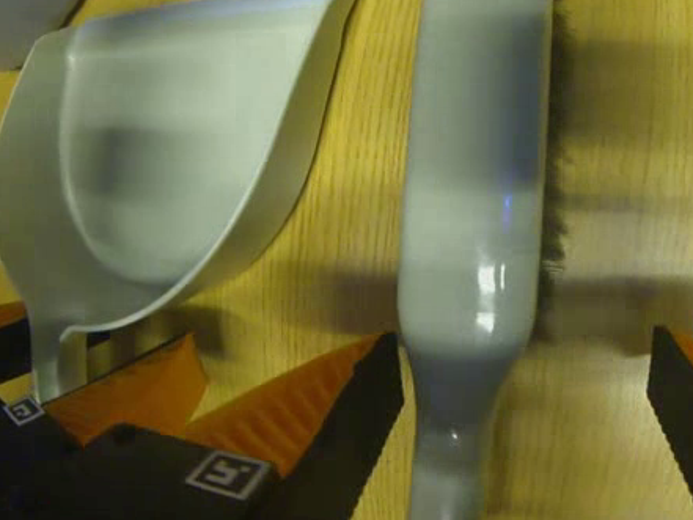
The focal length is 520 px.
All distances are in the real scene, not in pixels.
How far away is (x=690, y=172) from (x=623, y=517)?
0.156 meters

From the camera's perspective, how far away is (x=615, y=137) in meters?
0.142

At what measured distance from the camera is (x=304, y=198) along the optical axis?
195 mm

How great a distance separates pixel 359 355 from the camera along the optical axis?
13.8cm

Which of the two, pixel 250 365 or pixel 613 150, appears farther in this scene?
pixel 250 365

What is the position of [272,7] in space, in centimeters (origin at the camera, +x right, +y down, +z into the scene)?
(-4.0, -11.9, 19.4)

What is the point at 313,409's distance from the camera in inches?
4.51

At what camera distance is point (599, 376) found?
15.4cm

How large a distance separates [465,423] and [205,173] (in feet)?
0.501

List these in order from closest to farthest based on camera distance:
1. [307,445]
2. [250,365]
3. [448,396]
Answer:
[307,445]
[448,396]
[250,365]

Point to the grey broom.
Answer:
(473,178)

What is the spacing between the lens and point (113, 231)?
241 millimetres

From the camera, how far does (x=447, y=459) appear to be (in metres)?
0.147

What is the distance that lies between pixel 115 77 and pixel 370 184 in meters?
0.165

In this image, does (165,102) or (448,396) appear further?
(165,102)

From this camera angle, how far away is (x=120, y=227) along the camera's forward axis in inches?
9.41

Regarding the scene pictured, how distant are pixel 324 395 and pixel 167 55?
0.195m

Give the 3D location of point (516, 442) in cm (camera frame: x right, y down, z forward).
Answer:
(5.6, 7.9, 16.9)
